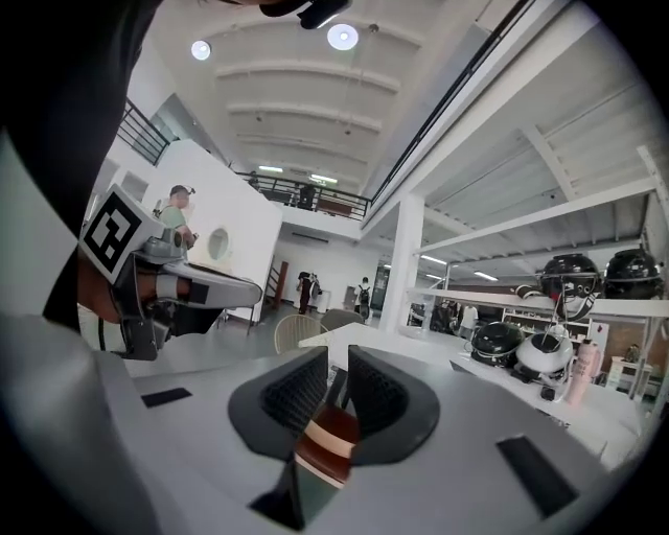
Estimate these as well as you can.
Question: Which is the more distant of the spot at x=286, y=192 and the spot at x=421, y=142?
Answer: the spot at x=286, y=192

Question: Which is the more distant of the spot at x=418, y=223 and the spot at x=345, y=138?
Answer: the spot at x=345, y=138

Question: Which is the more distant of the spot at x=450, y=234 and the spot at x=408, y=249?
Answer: the spot at x=450, y=234

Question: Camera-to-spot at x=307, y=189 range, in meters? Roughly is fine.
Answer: about 4.2 m

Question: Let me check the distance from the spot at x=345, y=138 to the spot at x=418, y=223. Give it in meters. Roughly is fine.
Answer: about 4.4 m

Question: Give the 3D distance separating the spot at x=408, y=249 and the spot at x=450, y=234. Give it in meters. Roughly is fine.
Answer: about 2.0 m

